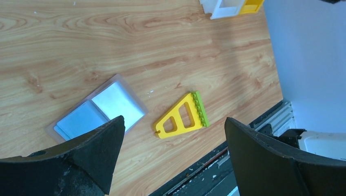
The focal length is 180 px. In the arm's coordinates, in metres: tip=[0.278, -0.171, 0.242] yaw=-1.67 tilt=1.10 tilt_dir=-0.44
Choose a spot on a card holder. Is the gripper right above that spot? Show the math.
Card holder: pixel (102, 109)
Where the gripper would land: (109, 118)
Error right in the picture ≈ -0.017 m
Error up in the picture ≈ 0.016 m
Picture right, in the arm's axes = (cos(yaw), sin(yaw)) = (cos(-1.67), sin(-1.67)) = (-0.099, -0.995)
Picture up, in the arm's axes = (-sin(yaw), cos(yaw)) = (0.995, -0.099)
Move = error right × picture right + error up × picture up = -0.017 × (-0.099, -0.995) + 0.016 × (0.995, -0.099) = (0.018, 0.015) m
New position = tip + move = (0.278, -0.171) + (0.018, 0.015) = (0.296, -0.156) m
Distance to move = √(0.018² + 0.015²) = 0.023 m
Lined up (within 0.02 m)? 0.023 ≥ 0.02, so no
